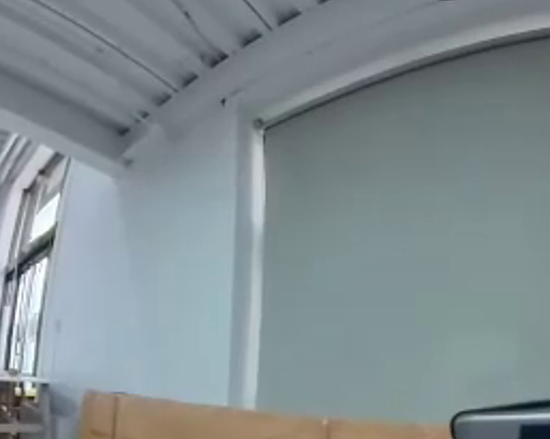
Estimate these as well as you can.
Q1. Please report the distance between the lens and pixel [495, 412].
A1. approximately 17.7 cm

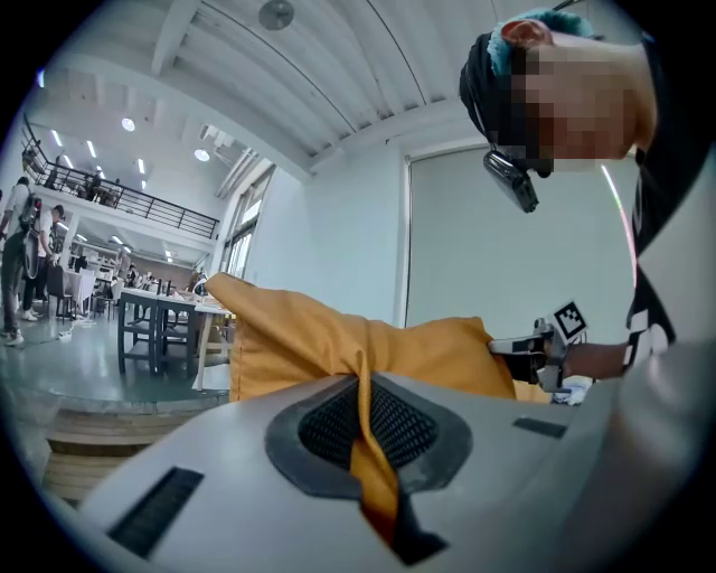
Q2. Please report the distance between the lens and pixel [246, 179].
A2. approximately 423.1 cm

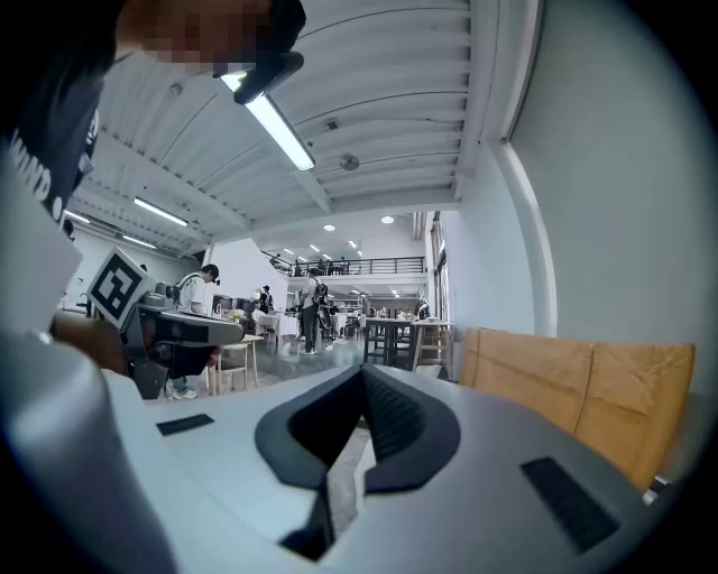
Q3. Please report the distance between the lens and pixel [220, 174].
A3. approximately 175.8 cm

